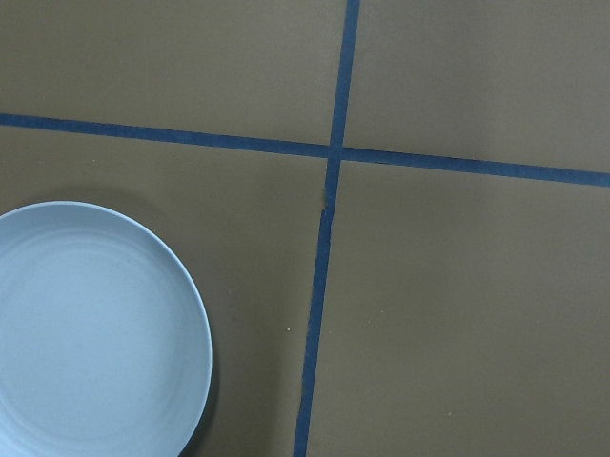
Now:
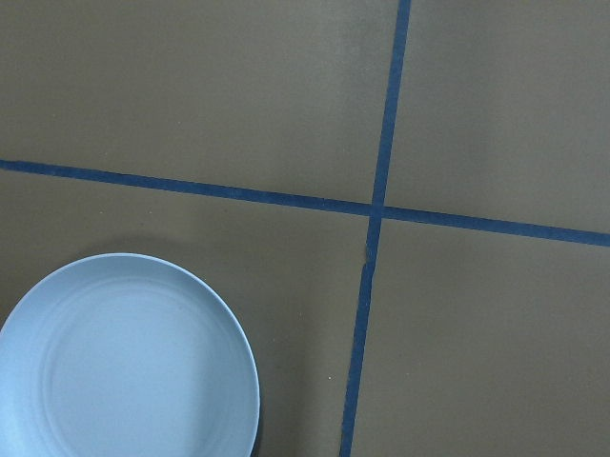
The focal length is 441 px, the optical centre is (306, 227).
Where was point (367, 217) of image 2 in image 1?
[325, 159]
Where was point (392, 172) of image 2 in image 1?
[351, 111]
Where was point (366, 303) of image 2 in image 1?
[325, 250]
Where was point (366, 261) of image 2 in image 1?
[325, 206]
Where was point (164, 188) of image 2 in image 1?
[108, 134]
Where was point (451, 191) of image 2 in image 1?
[413, 130]
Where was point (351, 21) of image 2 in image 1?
out of view
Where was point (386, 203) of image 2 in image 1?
[345, 144]
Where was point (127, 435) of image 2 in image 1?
[76, 396]
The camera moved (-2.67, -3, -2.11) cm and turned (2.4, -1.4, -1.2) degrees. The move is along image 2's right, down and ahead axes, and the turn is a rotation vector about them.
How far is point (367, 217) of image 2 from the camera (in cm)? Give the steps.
Same point in image 1: (325, 159)
Lens distortion: small
Corrected for the turn = (325, 159) rotated by (-2.4, 1.4, 1.2) degrees = (337, 178)
Parallax in y = 178 - 217 = -39 px
Pixels from centre = 178 - 227 = -49 px
Depth = (focal length · move down - pixels from centre · move ahead) / parallax = (441 · (-3) - (-49) · (-2.11)) / (-39) = (-1323 - 103.39) / (-39) = -1426.39 / (-39) = 36.6 cm
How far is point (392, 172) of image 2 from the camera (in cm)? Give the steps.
Same point in image 1: (351, 111)
Lens distortion: small
Corrected for the turn = (351, 111) rotated by (-2.4, 1.4, 1.2) degrees = (364, 131)
Parallax in y = 131 - 172 = -41 px
Pixels from centre = 131 - 227 = -96 px
Depth = (focal length · move down - pixels from centre · move ahead) / parallax = (441 · (-3) - (-96) · (-2.11)) / (-41) = (-1323 - 202.56) / (-41) = -1525.56 / (-41) = 37.2 cm
